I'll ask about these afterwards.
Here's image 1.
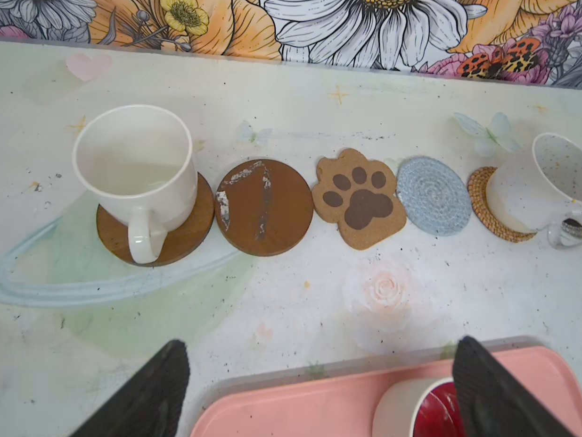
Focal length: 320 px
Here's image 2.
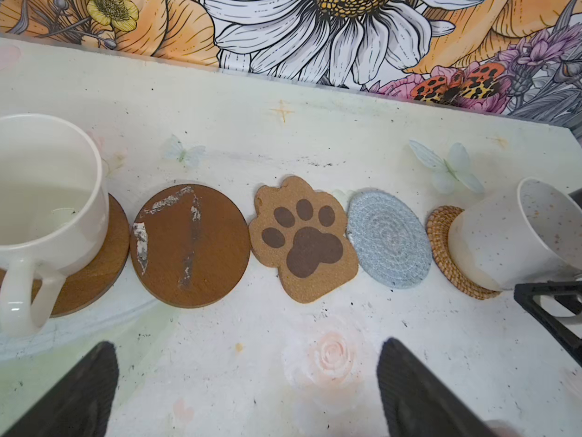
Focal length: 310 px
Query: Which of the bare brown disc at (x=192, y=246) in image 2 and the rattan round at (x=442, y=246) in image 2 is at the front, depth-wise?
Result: The bare brown disc.
